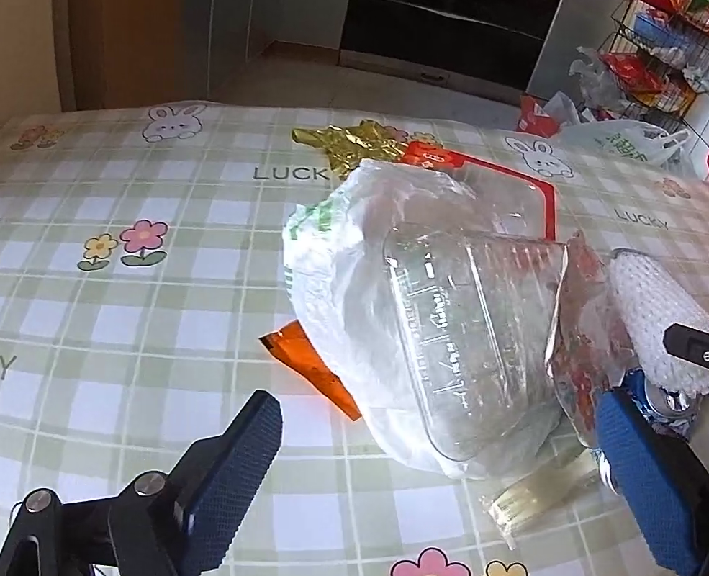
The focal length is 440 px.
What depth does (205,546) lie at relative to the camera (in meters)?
0.072

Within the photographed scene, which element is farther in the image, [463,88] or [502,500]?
[463,88]

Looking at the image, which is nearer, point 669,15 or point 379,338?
point 379,338

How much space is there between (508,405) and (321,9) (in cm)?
204.0

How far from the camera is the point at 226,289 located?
314 millimetres

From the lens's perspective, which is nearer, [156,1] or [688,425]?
[688,425]

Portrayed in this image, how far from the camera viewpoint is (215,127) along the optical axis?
466 millimetres

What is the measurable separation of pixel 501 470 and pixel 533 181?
0.884ft

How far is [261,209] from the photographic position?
37.8 cm

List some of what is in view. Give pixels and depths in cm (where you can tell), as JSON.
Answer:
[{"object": "orange wrapper", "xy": [309, 359]}, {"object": "crumpled clear plastic container", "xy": [473, 338]}, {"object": "white plastic bag", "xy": [352, 253], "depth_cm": 19.9}]

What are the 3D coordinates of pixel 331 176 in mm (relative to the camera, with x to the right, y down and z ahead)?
(-24, -108, 425)

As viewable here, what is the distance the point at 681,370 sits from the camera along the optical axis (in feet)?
0.743

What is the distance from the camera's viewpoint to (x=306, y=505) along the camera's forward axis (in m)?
0.218

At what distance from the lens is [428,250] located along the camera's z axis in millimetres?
202

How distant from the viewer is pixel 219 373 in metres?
0.267

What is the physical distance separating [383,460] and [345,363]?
0.081 m

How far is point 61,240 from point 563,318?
0.391 metres

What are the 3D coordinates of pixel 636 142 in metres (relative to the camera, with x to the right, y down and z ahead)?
(0.856, -0.452, 1.113)
